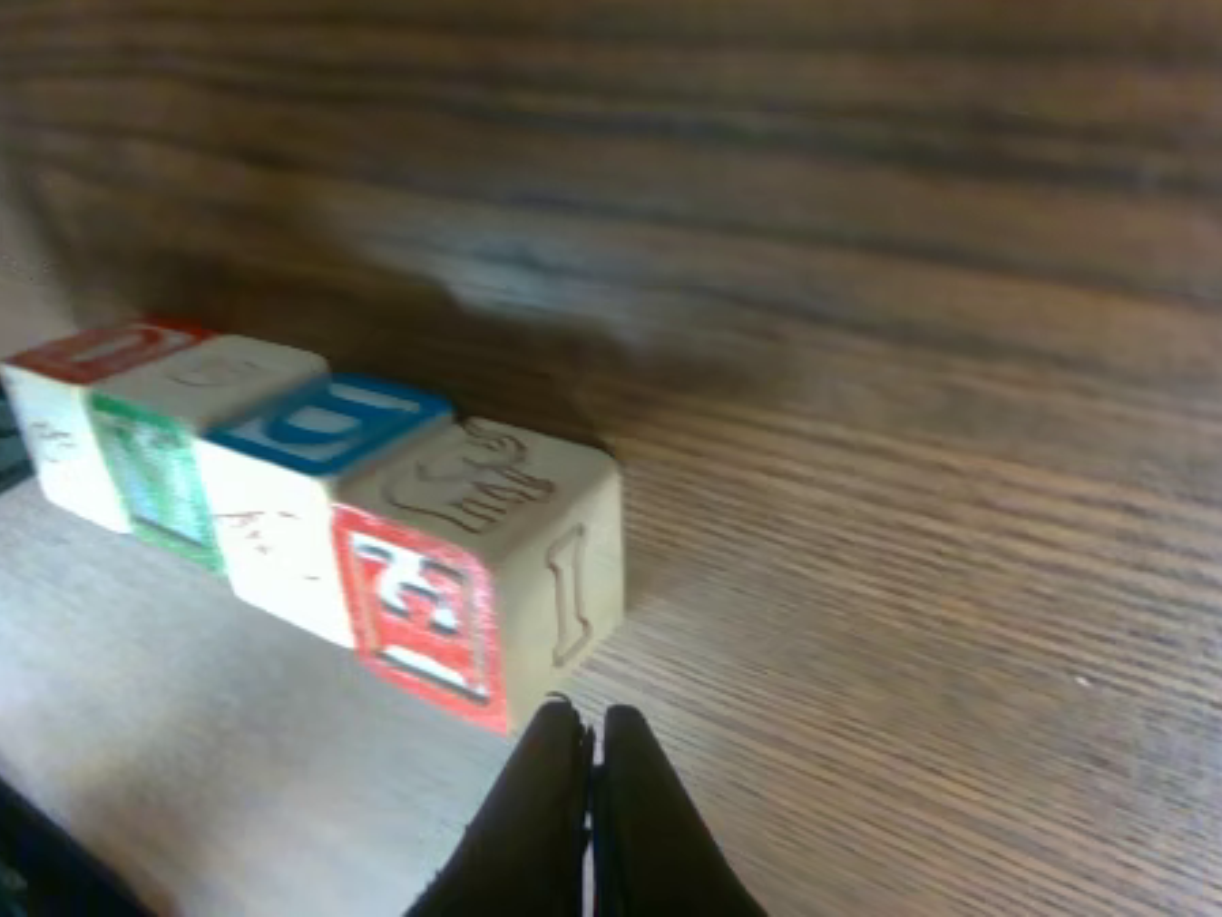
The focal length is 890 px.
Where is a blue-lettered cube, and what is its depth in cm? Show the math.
Position in the image: (341, 425)
Edge pixels: (248, 601), (349, 377)
Size in the image = √((349 - 248)² + (601 - 377)²) = 246 px
True size ≈ 3.9 cm
Distance = focal length × true size / size in the image = 890 × 3.9 / 246 = 14.1 cm
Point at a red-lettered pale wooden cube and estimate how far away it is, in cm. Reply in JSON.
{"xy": [480, 523], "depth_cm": 11.0}
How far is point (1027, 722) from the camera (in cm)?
10.7
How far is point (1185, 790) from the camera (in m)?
0.099
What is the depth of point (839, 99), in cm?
9.2
